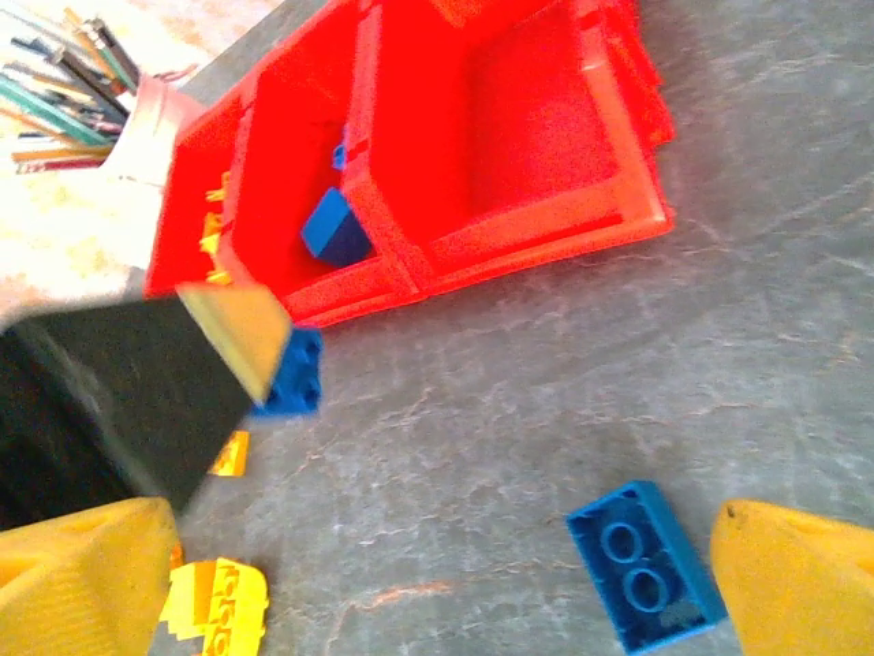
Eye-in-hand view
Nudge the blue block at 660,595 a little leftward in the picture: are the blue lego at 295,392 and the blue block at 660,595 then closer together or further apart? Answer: Closer together
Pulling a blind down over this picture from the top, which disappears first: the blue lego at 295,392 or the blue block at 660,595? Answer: The blue lego
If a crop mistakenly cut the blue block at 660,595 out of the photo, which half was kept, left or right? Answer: Left
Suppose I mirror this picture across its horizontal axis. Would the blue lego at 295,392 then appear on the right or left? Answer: Left
